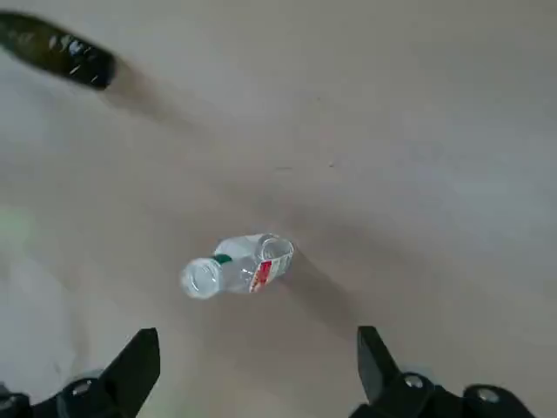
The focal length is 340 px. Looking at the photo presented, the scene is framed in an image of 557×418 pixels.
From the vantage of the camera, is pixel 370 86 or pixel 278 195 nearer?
pixel 370 86

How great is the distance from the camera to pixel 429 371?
1.456ft

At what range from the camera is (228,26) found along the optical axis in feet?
1.83

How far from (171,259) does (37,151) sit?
1.464 feet

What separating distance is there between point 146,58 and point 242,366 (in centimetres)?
58.2

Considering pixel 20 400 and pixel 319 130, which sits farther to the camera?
pixel 319 130

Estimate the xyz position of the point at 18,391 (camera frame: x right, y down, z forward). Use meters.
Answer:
(-0.625, 0.434, 0.805)

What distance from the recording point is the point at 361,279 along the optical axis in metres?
0.48

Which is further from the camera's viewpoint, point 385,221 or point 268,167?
point 268,167

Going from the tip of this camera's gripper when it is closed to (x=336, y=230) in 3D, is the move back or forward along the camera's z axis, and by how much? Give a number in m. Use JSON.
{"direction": "forward", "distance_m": 0.336}

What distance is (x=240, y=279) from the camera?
40.4 centimetres

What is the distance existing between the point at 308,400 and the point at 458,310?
26.0cm

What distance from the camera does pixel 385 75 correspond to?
0.46 m

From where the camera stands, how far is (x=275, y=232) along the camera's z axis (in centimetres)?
53.1

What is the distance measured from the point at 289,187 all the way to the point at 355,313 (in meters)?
0.21

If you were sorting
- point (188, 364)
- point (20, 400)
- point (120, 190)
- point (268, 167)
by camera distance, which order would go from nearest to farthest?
point (20, 400) → point (268, 167) → point (188, 364) → point (120, 190)

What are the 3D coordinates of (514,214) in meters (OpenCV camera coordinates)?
(0.284, 0.005, 0.404)

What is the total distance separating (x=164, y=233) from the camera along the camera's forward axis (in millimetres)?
621

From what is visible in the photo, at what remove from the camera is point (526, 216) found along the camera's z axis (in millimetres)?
399

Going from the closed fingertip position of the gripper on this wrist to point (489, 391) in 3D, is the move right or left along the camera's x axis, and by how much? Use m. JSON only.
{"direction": "right", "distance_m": 0.066}

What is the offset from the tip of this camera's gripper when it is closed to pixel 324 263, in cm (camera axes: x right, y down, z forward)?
(7.5, 2.4, 34.4)

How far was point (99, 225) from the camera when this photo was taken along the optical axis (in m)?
0.69

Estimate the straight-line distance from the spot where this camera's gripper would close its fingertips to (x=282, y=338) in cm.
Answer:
40.2

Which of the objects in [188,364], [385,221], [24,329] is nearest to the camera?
[385,221]

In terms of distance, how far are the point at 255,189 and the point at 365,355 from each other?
432mm

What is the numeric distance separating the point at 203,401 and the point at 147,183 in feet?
1.34

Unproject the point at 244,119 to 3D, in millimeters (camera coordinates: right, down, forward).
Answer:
(-58, -148, 550)
